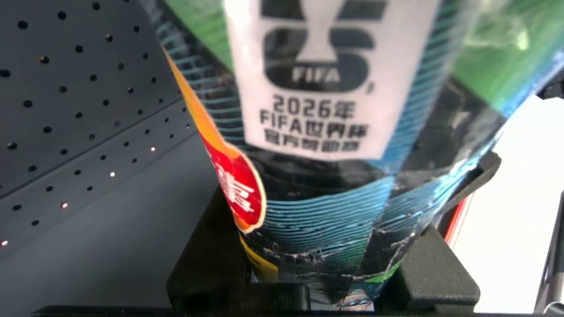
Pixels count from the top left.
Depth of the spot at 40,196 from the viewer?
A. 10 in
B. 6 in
A
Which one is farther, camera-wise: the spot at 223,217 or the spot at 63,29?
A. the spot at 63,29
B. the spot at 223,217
A
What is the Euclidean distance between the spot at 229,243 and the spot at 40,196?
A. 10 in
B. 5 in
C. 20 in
A
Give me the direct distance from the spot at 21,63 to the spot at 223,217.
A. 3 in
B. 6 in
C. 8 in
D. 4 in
C
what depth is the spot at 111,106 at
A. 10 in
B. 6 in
A
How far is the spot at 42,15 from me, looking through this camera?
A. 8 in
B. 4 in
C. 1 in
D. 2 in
A
